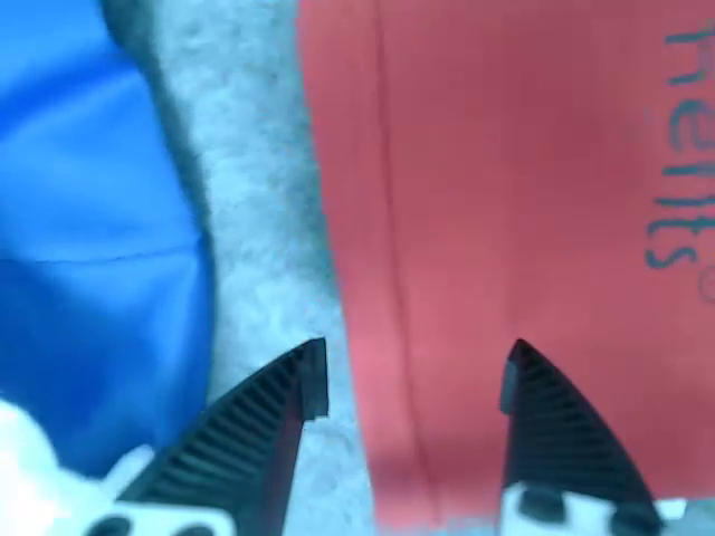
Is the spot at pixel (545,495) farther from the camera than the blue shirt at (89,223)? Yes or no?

no

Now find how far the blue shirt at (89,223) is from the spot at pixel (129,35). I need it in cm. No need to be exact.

5

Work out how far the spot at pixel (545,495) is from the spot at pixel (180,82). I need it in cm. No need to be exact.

12

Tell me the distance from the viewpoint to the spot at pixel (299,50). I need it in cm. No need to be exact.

12

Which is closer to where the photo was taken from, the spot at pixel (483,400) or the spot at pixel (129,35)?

spot at pixel (129,35)

